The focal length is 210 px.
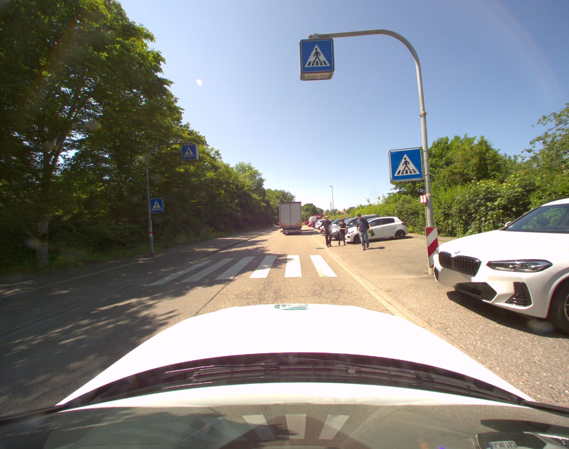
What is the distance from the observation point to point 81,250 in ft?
35.0

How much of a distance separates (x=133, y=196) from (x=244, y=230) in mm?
28781

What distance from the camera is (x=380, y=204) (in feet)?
75.1

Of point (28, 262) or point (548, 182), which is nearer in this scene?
point (548, 182)

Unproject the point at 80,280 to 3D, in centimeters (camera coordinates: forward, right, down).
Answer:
(683, -666, 182)

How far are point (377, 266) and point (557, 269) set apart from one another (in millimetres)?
4329

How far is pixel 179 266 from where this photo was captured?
360 inches

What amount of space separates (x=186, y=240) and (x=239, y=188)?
23.9 metres

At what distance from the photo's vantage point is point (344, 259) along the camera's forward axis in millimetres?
8444

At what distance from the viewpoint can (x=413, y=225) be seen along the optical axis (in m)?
15.2

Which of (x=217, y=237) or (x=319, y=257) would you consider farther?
(x=217, y=237)

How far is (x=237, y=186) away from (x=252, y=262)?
110 feet

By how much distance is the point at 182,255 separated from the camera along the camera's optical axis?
11906 mm

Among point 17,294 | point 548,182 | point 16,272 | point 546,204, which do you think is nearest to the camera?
point 546,204

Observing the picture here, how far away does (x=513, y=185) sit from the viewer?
26.4 feet

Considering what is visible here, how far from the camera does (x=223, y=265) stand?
8226 millimetres

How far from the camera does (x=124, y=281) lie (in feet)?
22.4

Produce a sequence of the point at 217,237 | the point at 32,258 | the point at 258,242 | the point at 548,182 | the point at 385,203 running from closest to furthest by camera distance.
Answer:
the point at 548,182, the point at 32,258, the point at 258,242, the point at 385,203, the point at 217,237

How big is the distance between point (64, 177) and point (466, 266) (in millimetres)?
13132

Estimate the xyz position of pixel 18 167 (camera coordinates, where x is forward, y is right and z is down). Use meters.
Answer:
(8.72, -11.05, -2.25)

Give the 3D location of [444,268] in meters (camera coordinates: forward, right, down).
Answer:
(3.60, 2.65, 0.76)

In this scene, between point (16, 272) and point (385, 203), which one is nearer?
point (16, 272)

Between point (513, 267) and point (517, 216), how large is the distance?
208 centimetres
